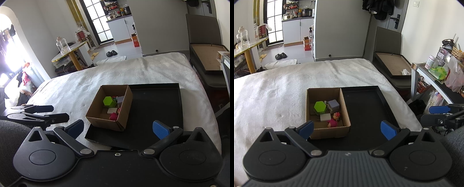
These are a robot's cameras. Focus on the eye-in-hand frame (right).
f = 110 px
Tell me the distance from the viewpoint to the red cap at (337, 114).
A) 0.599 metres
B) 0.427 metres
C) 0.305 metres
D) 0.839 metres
B
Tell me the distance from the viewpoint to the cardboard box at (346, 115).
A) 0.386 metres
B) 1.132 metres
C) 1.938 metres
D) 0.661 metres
A
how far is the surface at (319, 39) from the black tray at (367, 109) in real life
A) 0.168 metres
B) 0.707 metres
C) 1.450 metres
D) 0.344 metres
C
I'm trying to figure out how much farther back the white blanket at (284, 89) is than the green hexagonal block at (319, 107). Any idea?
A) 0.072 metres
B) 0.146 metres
B
